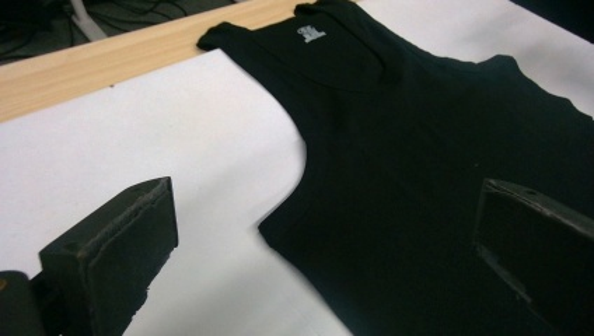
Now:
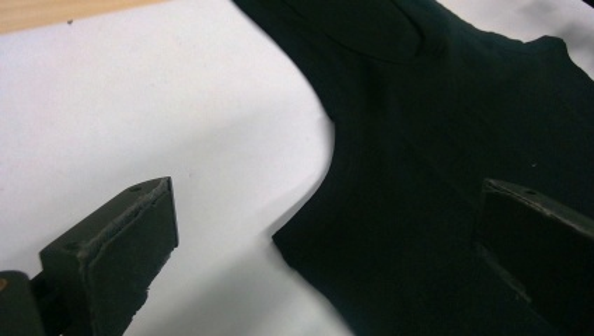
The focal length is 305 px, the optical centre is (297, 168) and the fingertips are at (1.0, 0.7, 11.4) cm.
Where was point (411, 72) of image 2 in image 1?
[371, 97]
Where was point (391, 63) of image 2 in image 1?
[355, 92]
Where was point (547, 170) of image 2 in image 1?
[488, 168]
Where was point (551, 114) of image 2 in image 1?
[497, 121]
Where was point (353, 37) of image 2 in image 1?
[325, 74]
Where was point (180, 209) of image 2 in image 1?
[180, 212]
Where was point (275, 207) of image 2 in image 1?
[261, 207]
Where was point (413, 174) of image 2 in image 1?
[370, 177]
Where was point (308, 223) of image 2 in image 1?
[284, 217]
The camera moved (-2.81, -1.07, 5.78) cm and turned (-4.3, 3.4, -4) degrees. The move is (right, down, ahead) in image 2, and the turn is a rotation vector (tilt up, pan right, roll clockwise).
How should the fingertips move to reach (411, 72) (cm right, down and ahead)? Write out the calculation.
Match in image 1: (371, 97)
Lens distortion: small
With the camera's turn undone = (371, 97) rotated by (4.3, -3.4, 4) degrees = (359, 78)
Disparity in x = 359 - 411 = -52 px
Pixels from centre = 359 - 297 = 62 px
Depth = (focal length * move right - pixels from centre * move ahead) / disparity = (305 * (-2.81) - 62 * 5.78) / (-52) = (-857.05 - 358.36) / (-52) = -1215.41 / (-52) = 23.4 cm
Right of the camera = (x - centre x) * depth / focal length = (411 - 297) * 23.4 / 305 = 8.7 cm
Down from the camera = (y - centre y) * depth / focal length = (72 - 168) * 23.4 / 305 = -7.4 cm
Offset = (right, down, depth) - fingertips = (8.7, -7.4, 23.4) - (1.0, 0.7, 11.4) = (7.7, -8.1, 12.0) cm
Between the fingers? no
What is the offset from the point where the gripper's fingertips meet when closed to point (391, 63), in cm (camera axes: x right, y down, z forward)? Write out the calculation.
Match in image 1: (355, 92)
Lens distortion: small
With the camera's turn undone = (355, 92) rotated by (4.3, -3.4, 4) degrees = (343, 72)
Disparity in x = 343 - 391 = -48 px
Pixels from centre = 343 - 297 = 46 px
Depth = (focal length * move right - pixels from centre * move ahead) / disparity = (305 * (-2.81) - 46 * 5.78) / (-48) = (-857.05 - 265.88) / (-48) = -1122.93 / (-48) = 23.4 cm
Right of the camera = (x - centre x) * depth / focal length = (391 - 297) * 23.4 / 305 = 7.2 cm
Down from the camera = (y - centre y) * depth / focal length = (63 - 168) * 23.4 / 305 = -8.1 cm
Offset = (right, down, depth) - fingertips = (7.2, -8.1, 23.4) - (1.0, 0.7, 11.4) = (6.2, -8.8, 12.0) cm
Between the fingers? no
